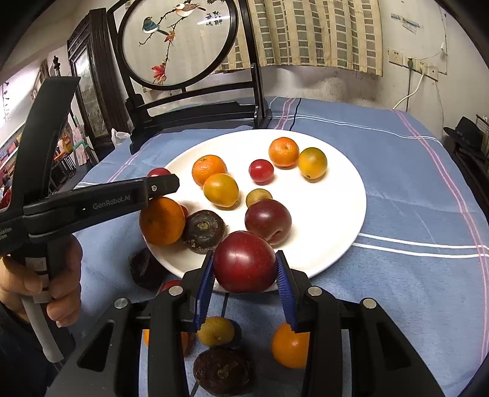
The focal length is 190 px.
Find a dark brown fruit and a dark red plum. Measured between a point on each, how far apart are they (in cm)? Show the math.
Dark brown fruit: at (203, 231), depth: about 17.0 cm
Dark red plum: at (244, 262), depth: about 9.6 cm
Gap in the image plane: about 3.9 cm
Depth gap = 17.0 - 9.6 = 7.4 cm
Straight-line distance = sqrt(gap in the image plane^2 + depth gap^2) = sqrt(3.9^2 + 7.4^2) = 8.4 cm
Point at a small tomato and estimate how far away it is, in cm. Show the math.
Pixel: (260, 172)
Edges: (248, 172), (273, 172)
Apparent size = 273 - 248 = 25 px
Real size: about 3.1 cm
Distance from the camera = focal length * real size / apparent size = 190 * 3.1 / 25 = 23.6 cm
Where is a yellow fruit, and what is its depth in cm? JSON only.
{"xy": [215, 331], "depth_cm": 11.2}
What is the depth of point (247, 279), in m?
0.095
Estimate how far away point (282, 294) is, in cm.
8.9
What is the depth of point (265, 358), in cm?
10.7
